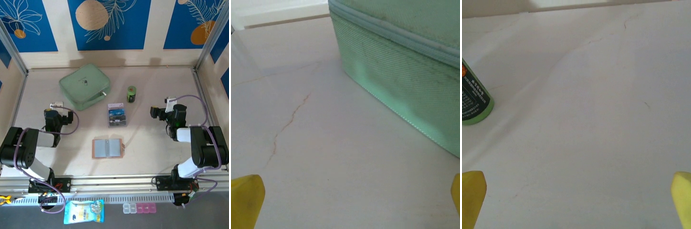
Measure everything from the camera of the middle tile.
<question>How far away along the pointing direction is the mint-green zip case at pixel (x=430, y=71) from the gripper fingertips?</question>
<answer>0.057 metres</answer>
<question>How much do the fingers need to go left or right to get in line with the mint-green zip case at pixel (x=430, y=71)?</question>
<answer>right 0.049 metres</answer>
